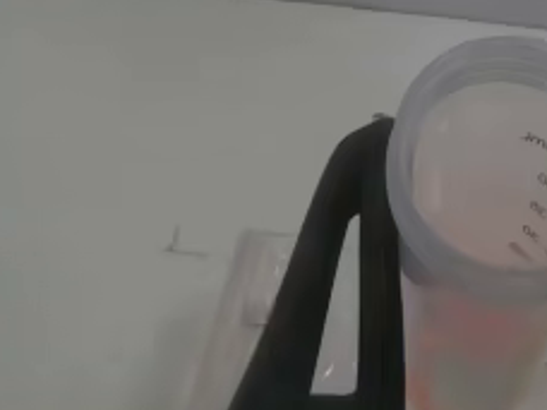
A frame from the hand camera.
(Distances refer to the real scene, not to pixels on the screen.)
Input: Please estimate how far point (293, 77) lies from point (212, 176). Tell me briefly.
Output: The distance from point (293, 77) to point (212, 176) is 0.069 meters.
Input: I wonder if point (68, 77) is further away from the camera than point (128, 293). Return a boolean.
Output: true
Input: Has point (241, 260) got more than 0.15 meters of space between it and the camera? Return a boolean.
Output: true
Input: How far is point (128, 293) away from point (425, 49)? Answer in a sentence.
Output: In the real scene, point (128, 293) and point (425, 49) are separated by 0.190 meters, point to point.
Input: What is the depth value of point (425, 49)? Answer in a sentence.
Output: The distance from the camera to point (425, 49) comes out to 0.399 meters.
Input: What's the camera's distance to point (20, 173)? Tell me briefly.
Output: Measured from the camera, point (20, 173) is 0.398 meters away.
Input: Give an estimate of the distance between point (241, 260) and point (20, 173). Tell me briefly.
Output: The Euclidean distance from point (241, 260) to point (20, 173) measures 0.120 meters.
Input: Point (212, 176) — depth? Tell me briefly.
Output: The distance from the camera to point (212, 176) is 0.379 meters.
